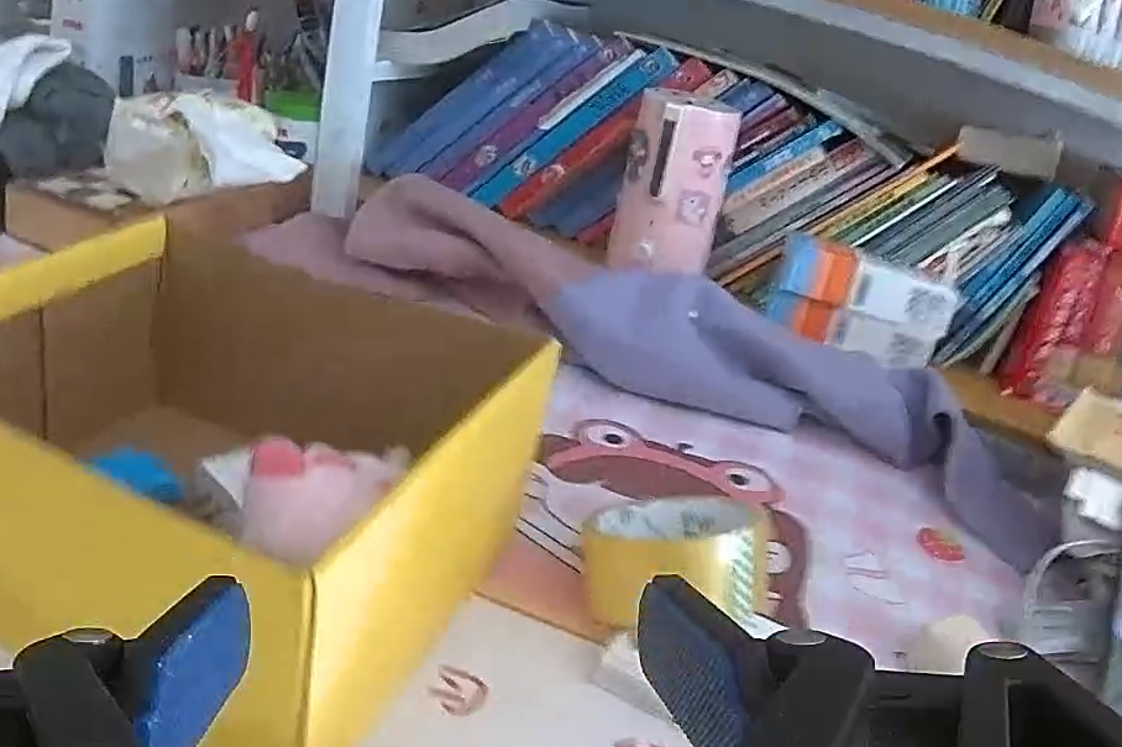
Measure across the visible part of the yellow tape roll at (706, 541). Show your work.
True span ≈ 8.5 cm
Edge pixels: (583, 567), (766, 555)
Span in the image = √((766 − 583)² + (567 − 555)²) = 183 px
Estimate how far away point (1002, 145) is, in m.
0.687
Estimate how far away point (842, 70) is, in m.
0.795
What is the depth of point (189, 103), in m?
0.703
